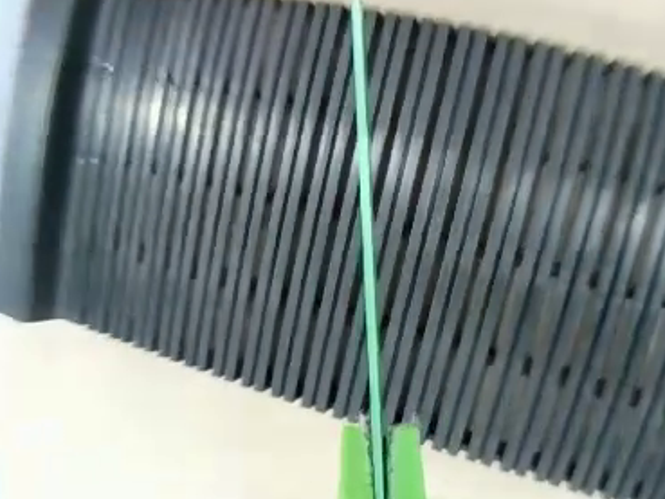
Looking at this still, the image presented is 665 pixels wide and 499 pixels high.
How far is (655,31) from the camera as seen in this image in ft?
0.808

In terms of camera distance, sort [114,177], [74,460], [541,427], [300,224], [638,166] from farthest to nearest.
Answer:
[74,460]
[114,177]
[300,224]
[541,427]
[638,166]

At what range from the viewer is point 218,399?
314mm

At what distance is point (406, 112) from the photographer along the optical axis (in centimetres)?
26.5

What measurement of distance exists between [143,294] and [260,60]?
0.415 ft

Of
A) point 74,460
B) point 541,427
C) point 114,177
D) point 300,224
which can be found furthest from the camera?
point 74,460

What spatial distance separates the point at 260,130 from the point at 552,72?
0.127 meters

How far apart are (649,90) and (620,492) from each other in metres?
0.171

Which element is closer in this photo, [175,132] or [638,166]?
[638,166]

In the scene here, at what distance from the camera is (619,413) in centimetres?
24.8

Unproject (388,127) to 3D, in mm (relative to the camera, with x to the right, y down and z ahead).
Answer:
(23, -51, 266)

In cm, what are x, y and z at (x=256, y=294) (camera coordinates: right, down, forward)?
(-3.5, 2.0, 29.6)

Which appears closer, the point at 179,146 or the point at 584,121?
the point at 584,121

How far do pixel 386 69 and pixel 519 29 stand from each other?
0.062 meters

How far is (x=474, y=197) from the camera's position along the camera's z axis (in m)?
0.263

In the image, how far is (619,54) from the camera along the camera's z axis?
0.828 feet

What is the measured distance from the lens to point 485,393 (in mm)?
266

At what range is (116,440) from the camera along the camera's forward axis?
349 mm

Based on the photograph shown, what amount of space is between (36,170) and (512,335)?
238mm

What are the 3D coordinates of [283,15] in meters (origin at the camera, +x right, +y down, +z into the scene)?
(-0.023, -0.103, 0.276)

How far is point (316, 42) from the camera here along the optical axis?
0.272m

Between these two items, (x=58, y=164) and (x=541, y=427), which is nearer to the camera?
(x=541, y=427)

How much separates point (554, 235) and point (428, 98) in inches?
2.98
